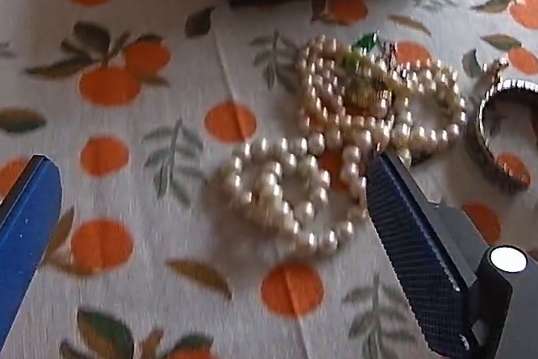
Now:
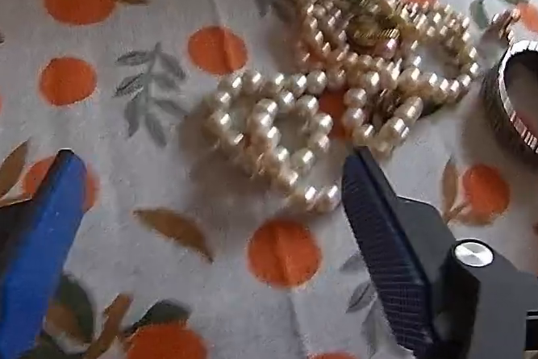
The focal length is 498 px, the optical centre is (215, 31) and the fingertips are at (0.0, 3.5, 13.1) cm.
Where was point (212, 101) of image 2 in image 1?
[227, 167]
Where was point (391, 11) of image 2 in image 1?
[383, 74]
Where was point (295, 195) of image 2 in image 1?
[300, 242]
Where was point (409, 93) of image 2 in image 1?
[400, 146]
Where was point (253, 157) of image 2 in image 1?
[263, 212]
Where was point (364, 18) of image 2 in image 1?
[359, 82]
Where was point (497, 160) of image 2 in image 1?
[486, 198]
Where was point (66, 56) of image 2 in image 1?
[101, 134]
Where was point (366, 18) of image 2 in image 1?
[361, 83]
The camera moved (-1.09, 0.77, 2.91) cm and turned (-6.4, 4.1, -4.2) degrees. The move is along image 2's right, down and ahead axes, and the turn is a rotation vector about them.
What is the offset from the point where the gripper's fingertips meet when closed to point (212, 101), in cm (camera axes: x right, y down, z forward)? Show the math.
Match in image 1: (227, 167)
Lens distortion: small
Without the rotation = (227, 167) rotated by (6.4, -4.1, 4.2) degrees = (184, 108)
Disparity in x = 184 - 212 = -28 px
Pixels from centre = 184 - 215 = -31 px
Depth = (focal length * move right - pixels from centre * move ahead) / disparity = (498 * (-1.09) - (-31) * 2.91) / (-28) = (-542.82 - (-90.21)) / (-28) = -452.61 / (-28) = 16.2 cm
Right of the camera = (x - centre x) * depth / focal length = (212 - 215) * 16.2 / 498 = -0.1 cm
Down from the camera = (y - centre y) * depth / focal length = (101 - 31) * 16.2 / 498 = 2.3 cm
From the fingertips = (right, down, depth) - fingertips = (-0.1, 2.3, 16.2) - (0.0, 3.5, 13.1) = (-0.1, -1.2, 3.1) cm
If I closed now, would that point be between the fingertips? no
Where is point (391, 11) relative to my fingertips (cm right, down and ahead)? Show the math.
Match in image 1: (383, 74)
Lens distortion: small
Without the rotation = (383, 74) rotated by (6.4, -4.1, 4.2) degrees = (342, 29)
Disparity in x = 342 - 391 = -49 px
Pixels from centre = 342 - 215 = 127 px
Depth = (focal length * move right - pixels from centre * move ahead) / disparity = (498 * (-1.09) - 127 * 2.91) / (-49) = (-542.82 - 369.57) / (-49) = -912.39 / (-49) = 18.6 cm
Right of the camera ≈ 6.9 cm
Down from the camera ≈ -0.8 cm
From the fingertips = (right, down, depth) - fingertips = (6.9, -0.8, 18.6) - (0.0, 3.5, 13.1) = (6.9, -4.3, 5.5) cm
If I closed now, would that point be between the fingertips? no
